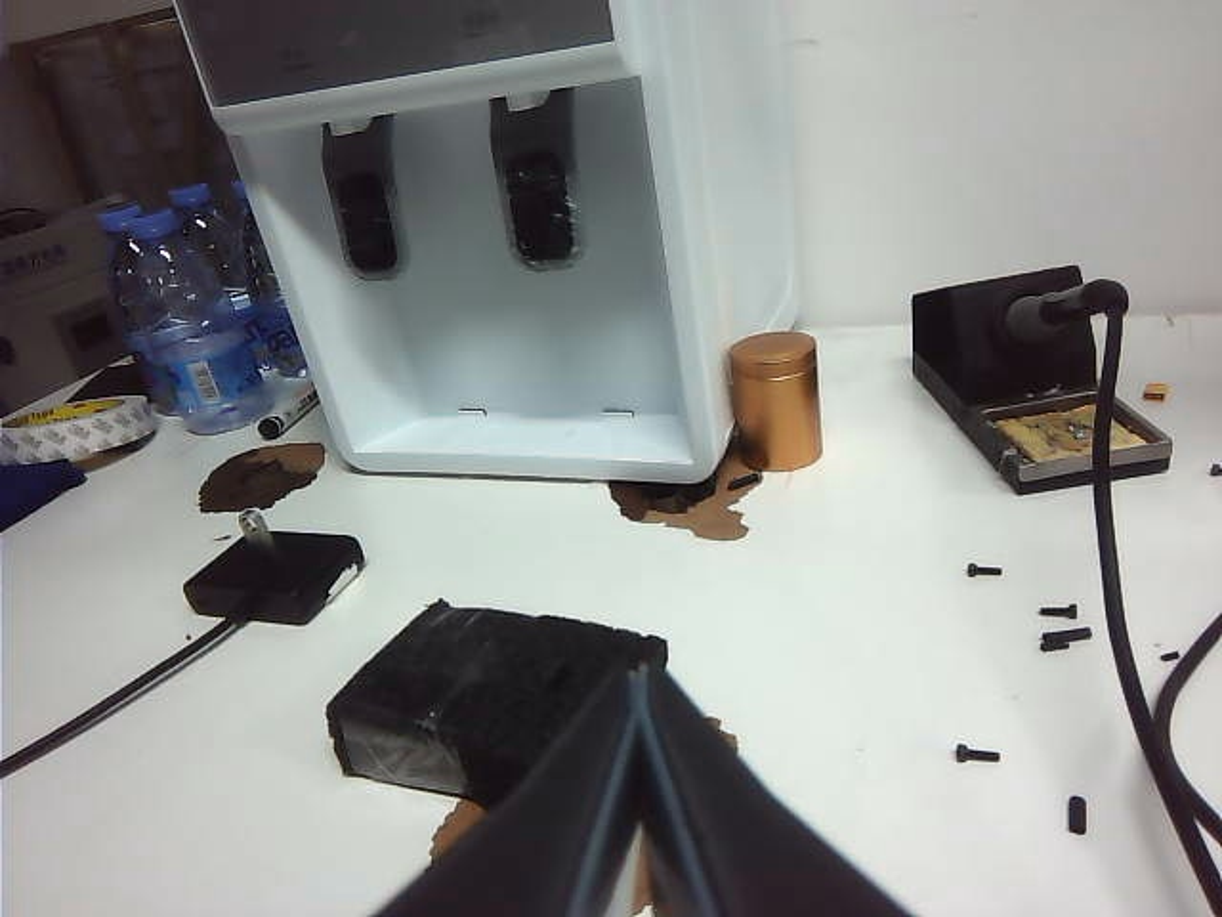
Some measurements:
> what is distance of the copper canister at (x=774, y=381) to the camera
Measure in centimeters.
About 44.8 cm from the camera.
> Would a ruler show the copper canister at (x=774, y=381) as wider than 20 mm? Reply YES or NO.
YES
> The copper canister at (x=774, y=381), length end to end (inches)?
Around 2.9 in long.
